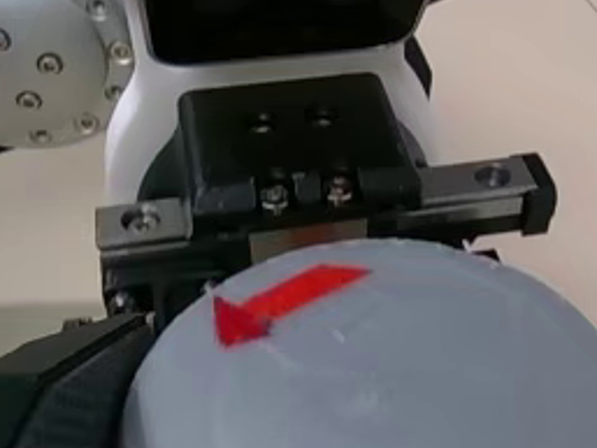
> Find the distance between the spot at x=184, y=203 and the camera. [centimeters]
about 15.0 cm
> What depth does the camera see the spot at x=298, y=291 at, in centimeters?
about 9.6 cm
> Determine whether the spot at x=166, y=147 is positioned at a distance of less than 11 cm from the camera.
no
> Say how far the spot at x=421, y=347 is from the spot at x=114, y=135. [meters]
about 0.106 m
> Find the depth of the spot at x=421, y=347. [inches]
about 3.5 in
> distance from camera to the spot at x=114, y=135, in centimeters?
about 17.9 cm
